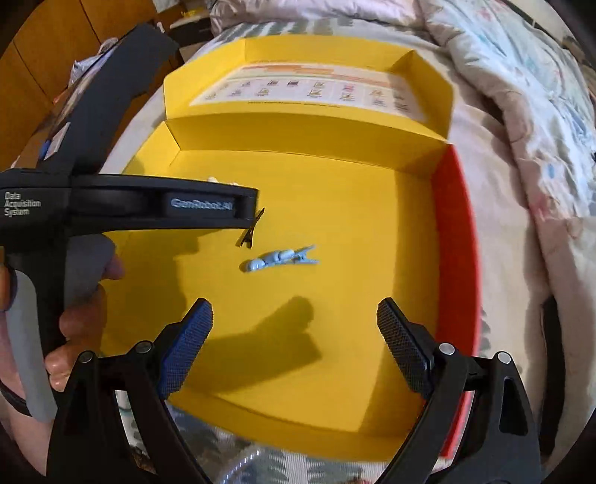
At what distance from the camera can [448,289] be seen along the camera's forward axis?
14.5 centimetres

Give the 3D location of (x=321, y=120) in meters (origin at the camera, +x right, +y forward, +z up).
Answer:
(0.025, 0.197, 0.112)

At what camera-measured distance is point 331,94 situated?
21.7 centimetres

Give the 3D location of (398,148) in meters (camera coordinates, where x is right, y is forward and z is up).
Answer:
(0.102, 0.198, 0.089)

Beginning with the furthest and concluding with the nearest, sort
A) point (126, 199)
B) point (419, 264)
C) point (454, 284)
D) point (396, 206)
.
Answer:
1. point (396, 206)
2. point (419, 264)
3. point (454, 284)
4. point (126, 199)

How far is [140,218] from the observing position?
0.08m

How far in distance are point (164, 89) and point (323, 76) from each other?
20.8 centimetres

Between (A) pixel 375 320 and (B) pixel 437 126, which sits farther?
(B) pixel 437 126

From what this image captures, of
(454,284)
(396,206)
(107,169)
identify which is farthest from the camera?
(107,169)

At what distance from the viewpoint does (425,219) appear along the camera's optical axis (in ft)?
0.63

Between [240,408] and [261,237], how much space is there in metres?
0.14

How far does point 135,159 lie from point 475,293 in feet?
1.08

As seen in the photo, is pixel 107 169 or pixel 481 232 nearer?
pixel 481 232

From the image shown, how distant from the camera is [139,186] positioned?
0.07 m

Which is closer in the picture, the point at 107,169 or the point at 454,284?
the point at 454,284

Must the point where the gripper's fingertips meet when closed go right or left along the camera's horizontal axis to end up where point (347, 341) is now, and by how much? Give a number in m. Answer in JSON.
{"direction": "right", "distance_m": 0.037}

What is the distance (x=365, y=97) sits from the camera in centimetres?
21.4

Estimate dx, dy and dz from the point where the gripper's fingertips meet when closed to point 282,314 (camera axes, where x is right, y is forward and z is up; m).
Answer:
(-0.010, 0.036, -0.019)

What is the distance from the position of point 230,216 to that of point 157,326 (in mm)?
136

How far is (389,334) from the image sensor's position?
9.6 cm

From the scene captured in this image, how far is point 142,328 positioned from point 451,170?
0.32 m

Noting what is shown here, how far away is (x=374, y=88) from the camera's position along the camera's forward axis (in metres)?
0.23

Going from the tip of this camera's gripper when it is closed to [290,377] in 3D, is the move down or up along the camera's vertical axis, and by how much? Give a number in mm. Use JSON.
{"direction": "down", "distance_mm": 63}

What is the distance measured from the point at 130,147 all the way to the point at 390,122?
36.5cm

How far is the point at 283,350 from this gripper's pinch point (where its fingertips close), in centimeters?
5.1

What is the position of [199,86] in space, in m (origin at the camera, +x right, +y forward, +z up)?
(-0.138, 0.260, 0.221)

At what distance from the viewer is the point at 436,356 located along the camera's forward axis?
66 mm
